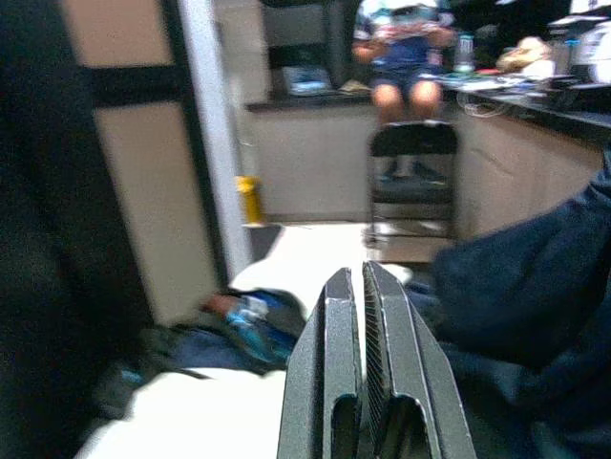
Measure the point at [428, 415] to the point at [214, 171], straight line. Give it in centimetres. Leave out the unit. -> 112.9
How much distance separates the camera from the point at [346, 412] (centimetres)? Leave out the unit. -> 6.5
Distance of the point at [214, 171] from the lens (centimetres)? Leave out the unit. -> 113.4
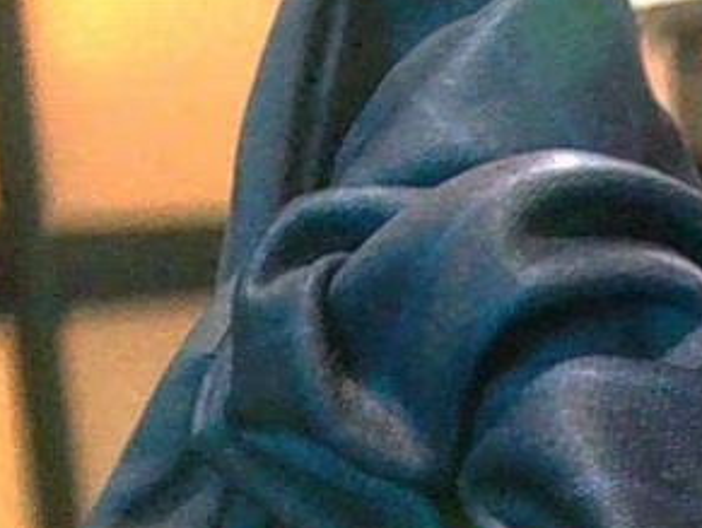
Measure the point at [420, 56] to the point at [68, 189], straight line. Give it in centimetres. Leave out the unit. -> 89.0
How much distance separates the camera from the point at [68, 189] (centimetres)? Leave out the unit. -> 96.7
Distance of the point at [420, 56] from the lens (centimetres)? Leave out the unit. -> 11.8
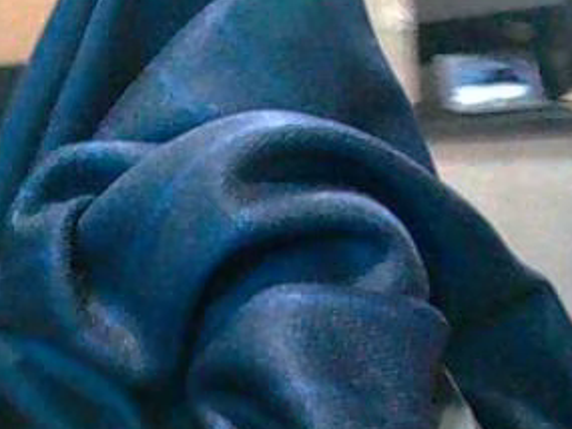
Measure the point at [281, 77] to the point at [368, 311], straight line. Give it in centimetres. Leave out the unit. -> 4.4
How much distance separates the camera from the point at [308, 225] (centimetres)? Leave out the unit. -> 8.5
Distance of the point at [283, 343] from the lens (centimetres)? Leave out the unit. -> 7.6
